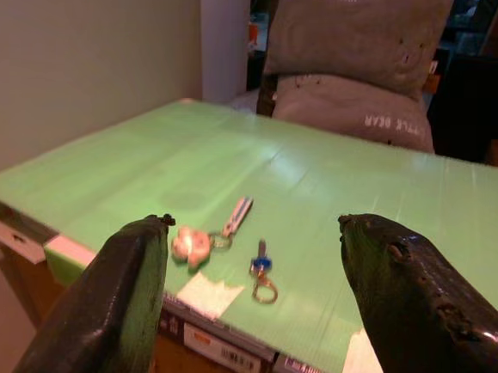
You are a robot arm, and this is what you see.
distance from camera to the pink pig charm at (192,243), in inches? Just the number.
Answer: 13.4
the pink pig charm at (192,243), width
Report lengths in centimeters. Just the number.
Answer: 3.8
